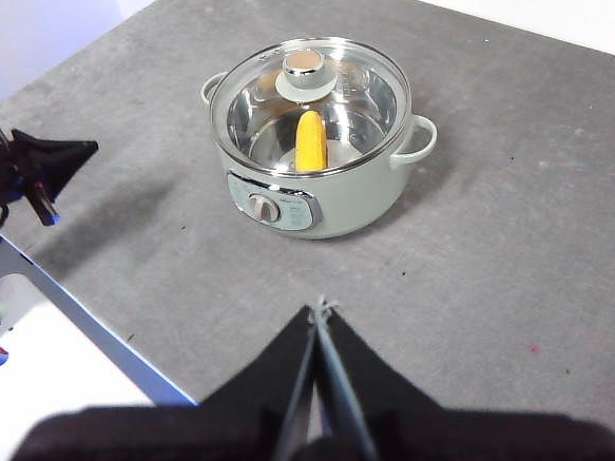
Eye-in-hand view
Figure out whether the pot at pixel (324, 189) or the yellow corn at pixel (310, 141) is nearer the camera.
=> the pot
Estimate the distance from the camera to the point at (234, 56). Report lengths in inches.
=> 33.3 in
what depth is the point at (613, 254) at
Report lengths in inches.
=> 21.5 in
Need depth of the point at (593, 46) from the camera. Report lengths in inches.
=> 29.5 in
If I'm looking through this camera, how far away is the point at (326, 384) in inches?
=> 4.2 in
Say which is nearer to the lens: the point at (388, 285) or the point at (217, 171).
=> the point at (388, 285)
